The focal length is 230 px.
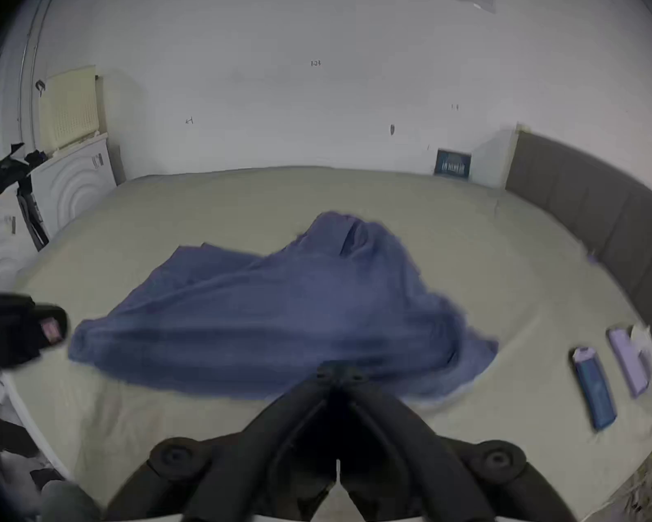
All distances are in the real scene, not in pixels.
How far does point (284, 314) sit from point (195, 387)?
13.9cm

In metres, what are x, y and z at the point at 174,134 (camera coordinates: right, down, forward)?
(-0.808, -0.657, 0.946)

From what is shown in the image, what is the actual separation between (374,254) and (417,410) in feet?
0.772

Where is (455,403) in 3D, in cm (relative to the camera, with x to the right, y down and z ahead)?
(13.5, 15.2, 19.1)

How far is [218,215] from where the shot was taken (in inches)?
21.63

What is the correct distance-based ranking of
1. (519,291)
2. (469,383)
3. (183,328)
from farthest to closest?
(519,291)
(183,328)
(469,383)

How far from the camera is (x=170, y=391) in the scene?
20.2cm

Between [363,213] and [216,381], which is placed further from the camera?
[363,213]

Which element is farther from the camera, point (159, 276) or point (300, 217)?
point (300, 217)

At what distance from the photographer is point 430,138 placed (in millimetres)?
867

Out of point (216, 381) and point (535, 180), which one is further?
point (535, 180)

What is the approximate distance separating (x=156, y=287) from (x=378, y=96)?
0.998 m

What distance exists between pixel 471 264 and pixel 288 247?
33.5 cm

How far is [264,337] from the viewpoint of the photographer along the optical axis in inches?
9.98

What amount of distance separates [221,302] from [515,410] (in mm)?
393

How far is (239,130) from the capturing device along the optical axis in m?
0.927

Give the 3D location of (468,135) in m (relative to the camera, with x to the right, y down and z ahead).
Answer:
(0.638, -0.574, 0.821)

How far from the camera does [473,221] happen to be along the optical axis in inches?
20.47

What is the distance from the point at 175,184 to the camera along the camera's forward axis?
2.727 feet

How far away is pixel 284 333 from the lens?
258 millimetres

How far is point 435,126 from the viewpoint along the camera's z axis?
0.830 m

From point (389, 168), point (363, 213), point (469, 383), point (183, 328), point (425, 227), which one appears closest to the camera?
point (469, 383)

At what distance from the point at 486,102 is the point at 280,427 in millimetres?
1236
